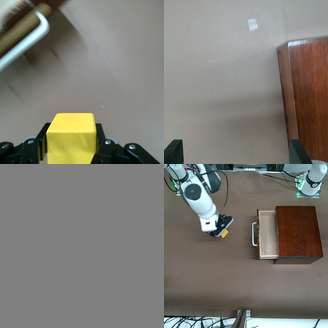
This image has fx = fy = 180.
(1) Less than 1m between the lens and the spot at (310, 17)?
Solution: Yep
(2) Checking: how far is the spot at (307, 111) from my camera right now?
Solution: 0.338m, roughly.
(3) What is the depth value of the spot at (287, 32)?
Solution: Approximately 0.522m.
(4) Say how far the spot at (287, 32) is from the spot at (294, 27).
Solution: The distance is about 0.026m.
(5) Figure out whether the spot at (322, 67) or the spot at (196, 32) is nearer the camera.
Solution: The closer one is the spot at (322, 67).
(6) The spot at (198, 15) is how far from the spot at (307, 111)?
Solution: It's about 0.404m.
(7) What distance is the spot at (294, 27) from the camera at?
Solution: Its depth is about 0.519m.
